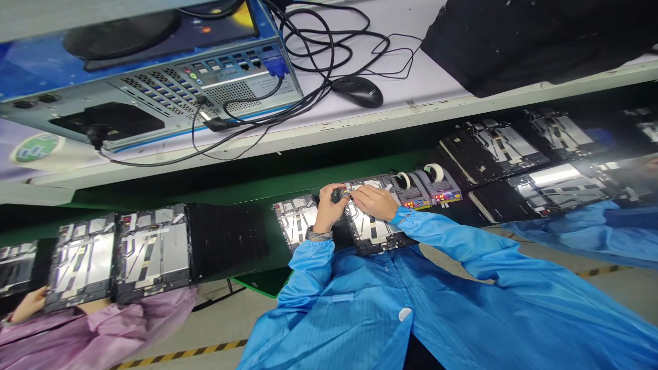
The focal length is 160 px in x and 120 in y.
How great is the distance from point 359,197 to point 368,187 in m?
0.036

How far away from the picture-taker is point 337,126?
33.3cm

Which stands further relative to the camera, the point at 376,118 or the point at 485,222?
the point at 485,222

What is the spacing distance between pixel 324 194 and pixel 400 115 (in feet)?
0.940

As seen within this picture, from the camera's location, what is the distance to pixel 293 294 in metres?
0.341

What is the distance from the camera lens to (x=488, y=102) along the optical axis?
31.5 cm

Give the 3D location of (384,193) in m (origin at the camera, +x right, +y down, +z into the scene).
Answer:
(0.128, 0.026, 0.361)

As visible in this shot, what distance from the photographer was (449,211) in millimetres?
644

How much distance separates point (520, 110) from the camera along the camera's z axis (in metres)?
0.463

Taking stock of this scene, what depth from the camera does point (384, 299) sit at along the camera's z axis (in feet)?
0.724

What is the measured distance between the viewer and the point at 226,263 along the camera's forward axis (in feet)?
1.639

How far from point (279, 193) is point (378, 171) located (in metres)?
0.478

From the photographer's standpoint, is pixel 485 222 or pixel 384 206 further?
pixel 485 222

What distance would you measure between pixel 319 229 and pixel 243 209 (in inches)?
16.12

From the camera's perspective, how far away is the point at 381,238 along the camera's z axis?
39.0 centimetres

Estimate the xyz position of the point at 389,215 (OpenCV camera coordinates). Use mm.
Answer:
(139, 92, 360)

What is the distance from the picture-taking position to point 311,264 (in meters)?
0.351

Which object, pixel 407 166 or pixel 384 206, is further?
pixel 407 166

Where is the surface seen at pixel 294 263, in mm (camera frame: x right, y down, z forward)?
(-73, 228, 364)

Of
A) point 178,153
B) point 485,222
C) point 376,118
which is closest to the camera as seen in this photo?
point 376,118

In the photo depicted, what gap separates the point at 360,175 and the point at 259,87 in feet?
1.782

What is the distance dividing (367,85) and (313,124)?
14.3cm

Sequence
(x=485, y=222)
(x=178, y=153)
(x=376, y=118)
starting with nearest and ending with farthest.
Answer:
1. (x=376, y=118)
2. (x=178, y=153)
3. (x=485, y=222)
